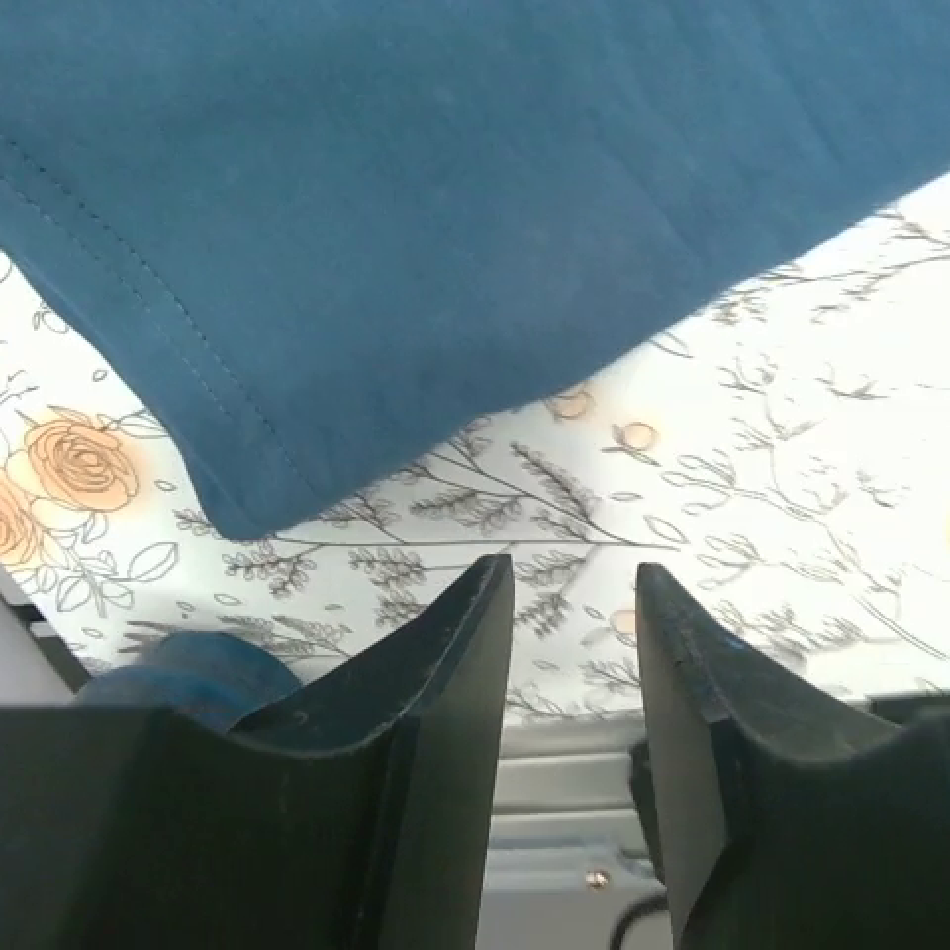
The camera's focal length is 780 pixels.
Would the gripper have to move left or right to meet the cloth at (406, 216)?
left
